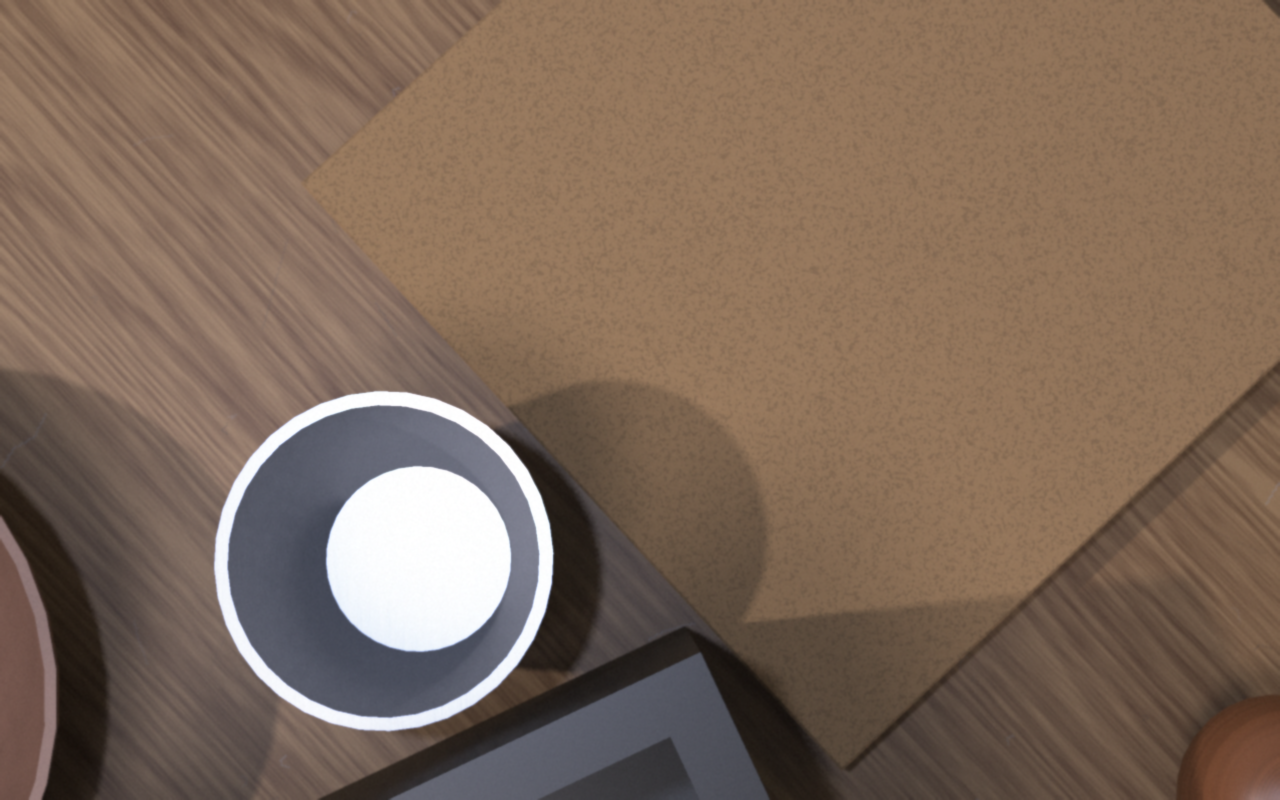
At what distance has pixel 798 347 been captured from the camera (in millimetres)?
642

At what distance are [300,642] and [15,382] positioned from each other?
132 millimetres

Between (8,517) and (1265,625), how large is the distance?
368 mm

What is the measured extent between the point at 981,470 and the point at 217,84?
0.250m

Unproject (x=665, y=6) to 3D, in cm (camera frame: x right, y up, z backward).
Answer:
(0.7, 11.3, -64.9)

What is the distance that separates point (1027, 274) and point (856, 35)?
8.4 cm

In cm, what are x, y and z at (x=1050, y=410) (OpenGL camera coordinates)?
(11.6, -0.3, -64.1)

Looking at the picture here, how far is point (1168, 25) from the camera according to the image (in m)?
0.648

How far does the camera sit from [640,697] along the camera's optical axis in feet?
1.606

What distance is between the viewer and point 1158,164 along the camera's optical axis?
0.646m

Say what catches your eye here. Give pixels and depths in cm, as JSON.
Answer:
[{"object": "cup", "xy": [383, 561], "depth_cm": 65.7}]

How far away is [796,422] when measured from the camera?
64.1cm

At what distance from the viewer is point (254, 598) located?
0.584 metres

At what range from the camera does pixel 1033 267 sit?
0.644 metres

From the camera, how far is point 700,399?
64.1 centimetres
